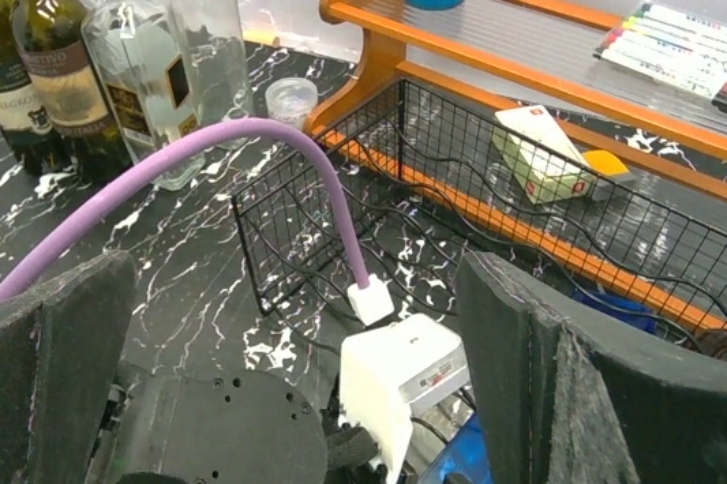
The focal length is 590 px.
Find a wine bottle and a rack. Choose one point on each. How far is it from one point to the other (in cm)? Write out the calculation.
Wine bottle: at (131, 44), depth: about 52.7 cm
Rack: at (516, 34), depth: about 55.5 cm
Difference across the image: about 35.3 cm
Depth difference = 55.5 - 52.7 = 2.8 cm
Distance = sqrt(difference across the image^2 + depth difference^2) = sqrt(35.3^2 + 2.8^2) = 35.4 cm
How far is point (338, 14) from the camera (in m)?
0.590
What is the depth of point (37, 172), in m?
0.679
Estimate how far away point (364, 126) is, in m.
0.704
